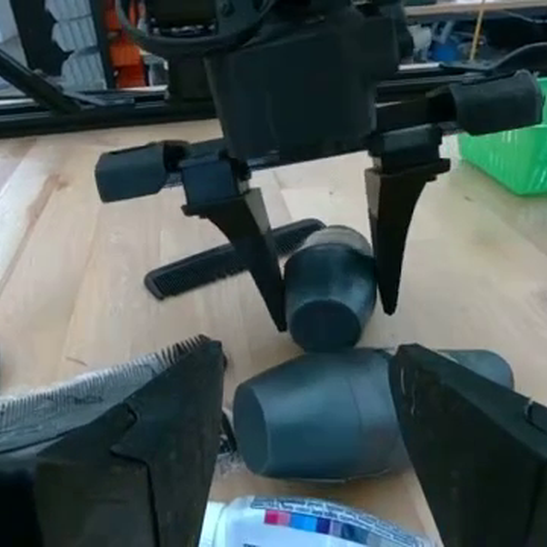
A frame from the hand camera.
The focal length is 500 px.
With respect to the fingers, the black comb is located on the left.
